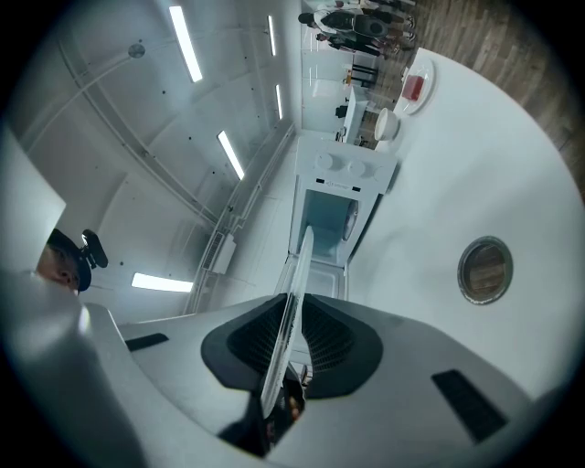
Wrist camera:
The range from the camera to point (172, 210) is 198 centimeters.
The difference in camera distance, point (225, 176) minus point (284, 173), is -97 centimeters.
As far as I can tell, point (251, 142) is 388 centimeters from the camera.
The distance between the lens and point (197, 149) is 228 centimeters.
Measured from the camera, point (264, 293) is 309 centimeters away.
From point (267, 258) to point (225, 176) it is 245 centimeters.
